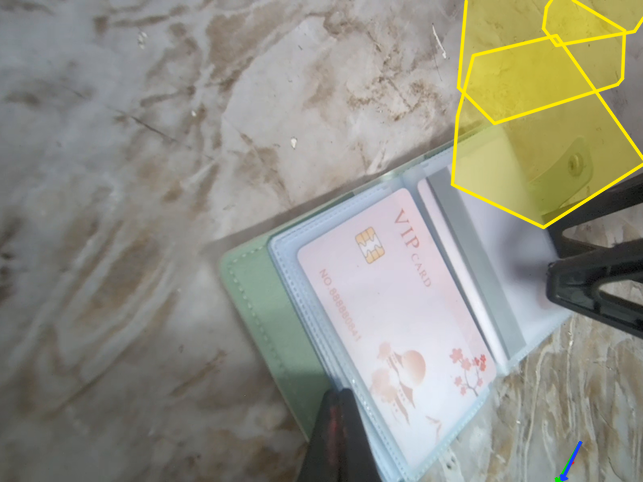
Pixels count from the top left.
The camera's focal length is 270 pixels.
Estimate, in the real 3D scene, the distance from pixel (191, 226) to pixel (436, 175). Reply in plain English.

It comes to 9.9 centimeters.

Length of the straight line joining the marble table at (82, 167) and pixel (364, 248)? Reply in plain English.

Estimated: 9.2 centimeters.

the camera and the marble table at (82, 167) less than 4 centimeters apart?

no

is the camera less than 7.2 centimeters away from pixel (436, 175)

no

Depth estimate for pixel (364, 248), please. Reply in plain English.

10.0 centimeters from the camera.

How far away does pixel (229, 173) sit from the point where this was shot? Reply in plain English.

10.2 centimeters, roughly.

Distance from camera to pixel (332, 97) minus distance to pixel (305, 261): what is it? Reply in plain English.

Estimated 3.0 centimeters.

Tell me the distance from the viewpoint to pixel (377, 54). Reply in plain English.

Depth: 13.6 centimeters.

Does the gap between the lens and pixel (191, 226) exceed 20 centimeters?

no

